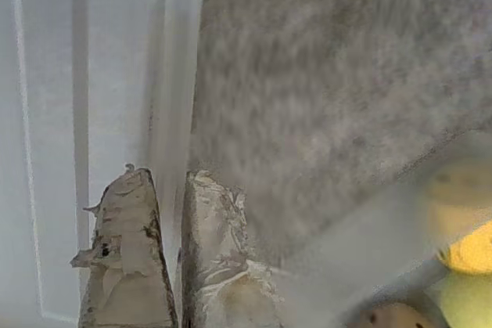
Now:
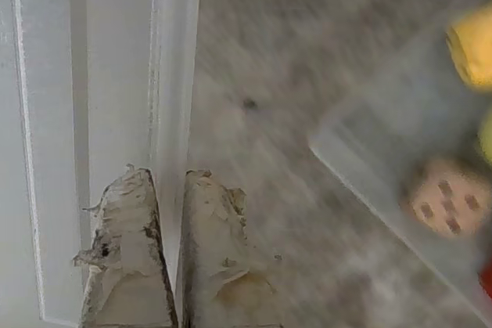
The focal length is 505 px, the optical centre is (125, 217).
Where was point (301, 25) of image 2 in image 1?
[247, 170]
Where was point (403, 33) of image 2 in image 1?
[365, 183]
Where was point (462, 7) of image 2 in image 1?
[434, 163]
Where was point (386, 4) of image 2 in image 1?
[349, 152]
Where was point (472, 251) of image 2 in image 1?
out of view
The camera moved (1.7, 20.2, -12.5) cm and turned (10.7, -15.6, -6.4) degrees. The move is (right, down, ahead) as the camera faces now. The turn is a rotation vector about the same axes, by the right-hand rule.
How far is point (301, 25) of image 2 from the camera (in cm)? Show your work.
Match in image 1: (247, 170)
Lens distortion: small
Corrected for the turn = (247, 170) rotated by (-10.7, 15.6, 6.4) degrees = (407, 289)
Disparity in y = 289 - 25 = 264 px
Pixels from centre = 289 - 217 = 72 px
Depth = (focal length · move down - pixels from centre · move ahead) / disparity = (505 · 20.2 - 72 · (-12.5)) / 264 = (10201 - (-900)) / 264 = 11101 / 264 = 42.0 cm
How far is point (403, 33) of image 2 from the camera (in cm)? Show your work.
Match in image 1: (365, 183)
Lens distortion: small
Corrected for the turn = (365, 183) rotated by (-10.7, 15.6, 6.4) degrees = (566, 322)
Disparity in y = 322 - 33 = 289 px
Pixels from centre = 322 - 217 = 105 px
Depth = (focal length · move down - pixels from centre · move ahead) / disparity = (505 · 20.2 - 105 · (-12.5)) / 289 = (10201 - (-1312.5)) / 289 = 11513.5 / 289 = 39.8 cm
